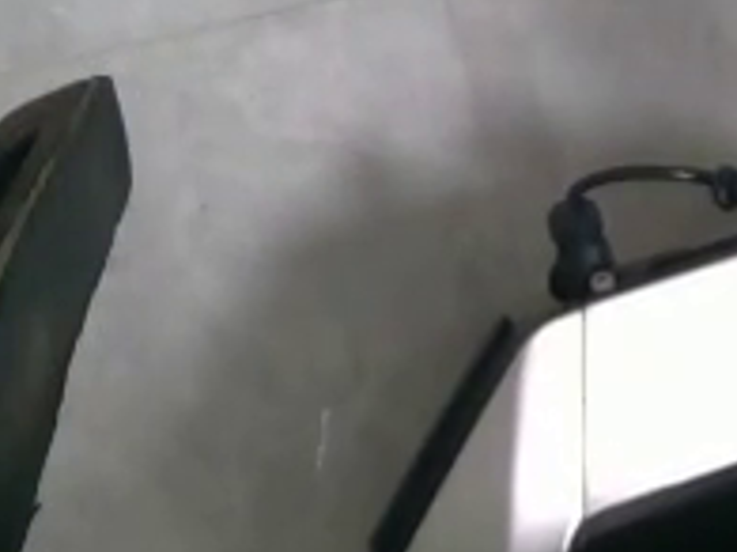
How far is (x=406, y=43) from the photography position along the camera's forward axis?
2.602 feet

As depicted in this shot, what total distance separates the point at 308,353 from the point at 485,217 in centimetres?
14.2

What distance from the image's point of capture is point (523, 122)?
0.798m

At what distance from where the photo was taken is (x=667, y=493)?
54.6 cm

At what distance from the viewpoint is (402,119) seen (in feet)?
2.598

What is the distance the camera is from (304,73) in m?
0.788

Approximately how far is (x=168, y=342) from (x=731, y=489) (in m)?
0.373

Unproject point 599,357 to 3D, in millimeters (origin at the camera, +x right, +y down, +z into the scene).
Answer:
(102, 36, 543)

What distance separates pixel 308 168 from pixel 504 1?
0.558 ft

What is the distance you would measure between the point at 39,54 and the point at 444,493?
0.404 metres

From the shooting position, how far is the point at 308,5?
0.790 meters

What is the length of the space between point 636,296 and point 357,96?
305 mm

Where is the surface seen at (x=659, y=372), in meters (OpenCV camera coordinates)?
(0.130, 0.043, 0.544)

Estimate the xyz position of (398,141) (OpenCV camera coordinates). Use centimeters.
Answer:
(2.0, -8.7, 79.1)

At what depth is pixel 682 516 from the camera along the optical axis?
0.546 meters

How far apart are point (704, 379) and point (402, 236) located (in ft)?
0.940

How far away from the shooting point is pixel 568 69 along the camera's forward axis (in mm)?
801

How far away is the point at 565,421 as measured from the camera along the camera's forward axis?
1.779 feet
